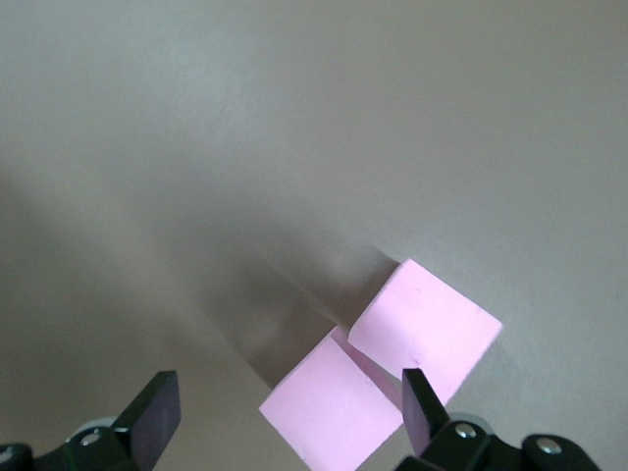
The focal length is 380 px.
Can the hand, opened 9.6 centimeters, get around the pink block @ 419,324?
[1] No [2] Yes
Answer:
2
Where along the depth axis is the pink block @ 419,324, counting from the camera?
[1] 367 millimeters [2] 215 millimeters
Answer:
2
